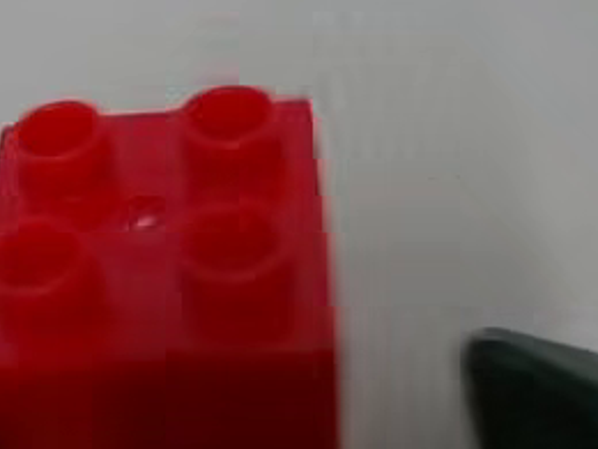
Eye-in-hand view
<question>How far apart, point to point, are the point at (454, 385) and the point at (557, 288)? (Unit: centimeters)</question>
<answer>1.9 centimeters</answer>
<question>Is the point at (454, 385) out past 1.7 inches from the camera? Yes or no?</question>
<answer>yes</answer>
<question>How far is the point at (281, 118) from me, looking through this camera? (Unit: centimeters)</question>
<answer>8.7 centimeters</answer>
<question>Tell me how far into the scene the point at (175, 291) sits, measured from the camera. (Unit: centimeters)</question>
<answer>7.1 centimeters</answer>
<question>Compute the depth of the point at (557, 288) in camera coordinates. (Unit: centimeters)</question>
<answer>11.0 centimeters</answer>
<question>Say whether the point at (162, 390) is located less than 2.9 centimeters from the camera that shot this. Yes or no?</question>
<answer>no</answer>
